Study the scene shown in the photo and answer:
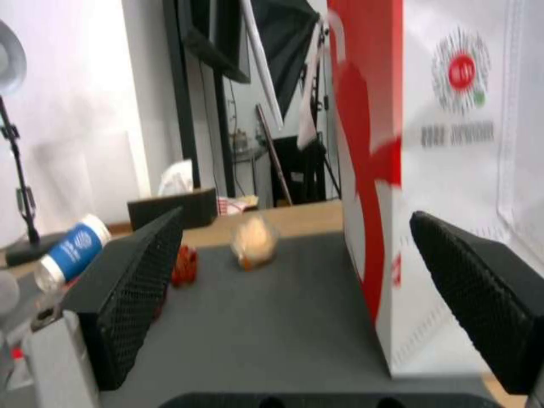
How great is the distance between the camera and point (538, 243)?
0.723 feet

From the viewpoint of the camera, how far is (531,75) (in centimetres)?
20.3

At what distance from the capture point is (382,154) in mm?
233

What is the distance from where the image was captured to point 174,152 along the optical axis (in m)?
1.065

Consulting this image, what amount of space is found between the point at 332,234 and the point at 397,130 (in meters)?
0.391

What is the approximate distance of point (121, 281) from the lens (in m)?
0.077

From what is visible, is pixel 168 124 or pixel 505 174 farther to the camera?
pixel 168 124

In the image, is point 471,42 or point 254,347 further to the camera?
point 254,347

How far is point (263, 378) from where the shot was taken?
0.277 metres

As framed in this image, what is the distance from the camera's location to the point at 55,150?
0.882 metres

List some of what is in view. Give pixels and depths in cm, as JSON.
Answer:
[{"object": "bag", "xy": [453, 141], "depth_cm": 21.4}, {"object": "wad", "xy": [255, 238], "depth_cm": 50.0}]

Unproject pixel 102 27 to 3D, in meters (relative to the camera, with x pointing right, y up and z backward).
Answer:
(-0.499, 0.397, -0.803)

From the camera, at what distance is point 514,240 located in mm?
223

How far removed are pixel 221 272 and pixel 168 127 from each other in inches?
26.75

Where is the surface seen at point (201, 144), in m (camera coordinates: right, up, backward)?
(-0.308, 0.203, -1.205)

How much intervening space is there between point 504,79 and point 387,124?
0.286 feet

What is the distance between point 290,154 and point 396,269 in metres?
2.624

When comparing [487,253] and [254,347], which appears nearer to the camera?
[487,253]
